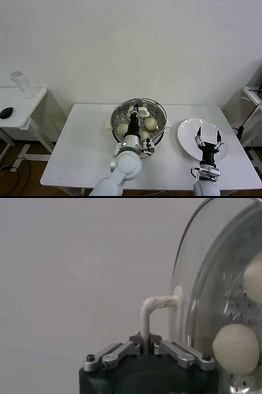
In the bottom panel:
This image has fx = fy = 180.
Relative to the camera, the surface at (253, 287) sits at a depth of 21 cm.
The camera is separated from the surface at (33, 237) by 51 cm.
The range from the camera to the surface at (92, 266) is 51 cm.
Of the surface at (82, 257) and the surface at (237, 354), the shallower in depth is the surface at (237, 354).
The estimated distance from the surface at (125, 331) to the surface at (92, 266) is 21 cm.
The range from the camera to the surface at (125, 331) is 51 cm.
The distance of the surface at (87, 233) from the surface at (82, 257) is about 7 cm.
In camera coordinates, the surface at (87, 233) has a depth of 50 cm.
